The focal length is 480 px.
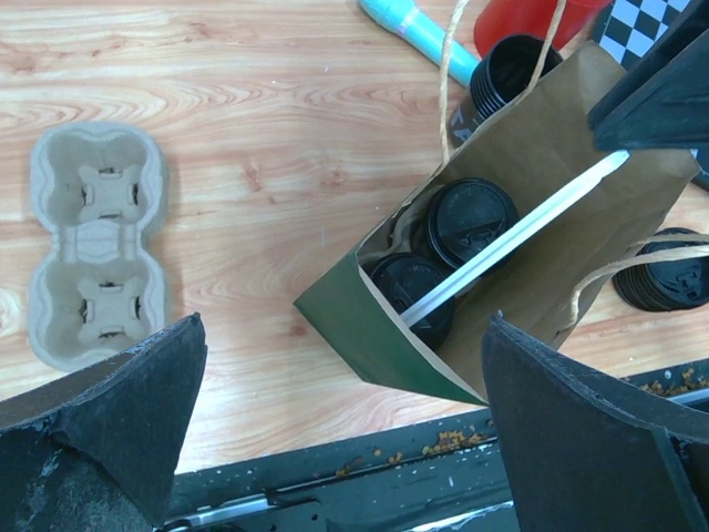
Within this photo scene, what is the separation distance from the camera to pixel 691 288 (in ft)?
1.743

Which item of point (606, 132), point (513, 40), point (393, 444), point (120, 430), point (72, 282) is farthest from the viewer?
point (393, 444)

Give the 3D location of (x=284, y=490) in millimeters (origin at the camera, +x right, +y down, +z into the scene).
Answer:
(-70, 223, 470)

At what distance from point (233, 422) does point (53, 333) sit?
179mm

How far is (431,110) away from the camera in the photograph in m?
0.578

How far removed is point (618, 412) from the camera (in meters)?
0.079

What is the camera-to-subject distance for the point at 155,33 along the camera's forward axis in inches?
20.40

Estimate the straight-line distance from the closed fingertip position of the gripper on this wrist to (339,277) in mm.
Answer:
137

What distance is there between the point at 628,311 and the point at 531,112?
343 mm

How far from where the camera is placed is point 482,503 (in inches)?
19.70

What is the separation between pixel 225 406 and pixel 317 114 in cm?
32.9

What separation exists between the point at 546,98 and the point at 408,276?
0.170 metres

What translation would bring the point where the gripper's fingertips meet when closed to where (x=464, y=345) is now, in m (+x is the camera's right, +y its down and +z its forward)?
(0.088, 0.042, 0.221)

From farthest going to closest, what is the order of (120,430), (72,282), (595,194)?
(72,282) → (595,194) → (120,430)

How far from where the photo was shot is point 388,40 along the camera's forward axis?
58.3 cm

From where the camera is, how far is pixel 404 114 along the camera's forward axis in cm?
56.9

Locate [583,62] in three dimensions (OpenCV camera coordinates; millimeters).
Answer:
(148, -131, 310)

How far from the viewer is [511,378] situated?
123mm

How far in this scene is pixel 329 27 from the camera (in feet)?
1.864

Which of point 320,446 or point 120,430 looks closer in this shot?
point 120,430

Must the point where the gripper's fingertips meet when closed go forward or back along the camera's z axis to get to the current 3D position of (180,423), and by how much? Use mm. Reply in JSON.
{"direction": "back", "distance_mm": 26}

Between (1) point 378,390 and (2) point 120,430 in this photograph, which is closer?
(2) point 120,430

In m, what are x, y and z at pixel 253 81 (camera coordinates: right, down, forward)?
(-0.114, -0.206, 0.534)

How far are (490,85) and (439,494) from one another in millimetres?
411

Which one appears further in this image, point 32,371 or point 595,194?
point 32,371

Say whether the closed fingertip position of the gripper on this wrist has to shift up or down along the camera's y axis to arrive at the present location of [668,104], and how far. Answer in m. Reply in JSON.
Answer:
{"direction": "up", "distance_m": 0.097}

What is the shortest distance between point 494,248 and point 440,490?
0.993 ft
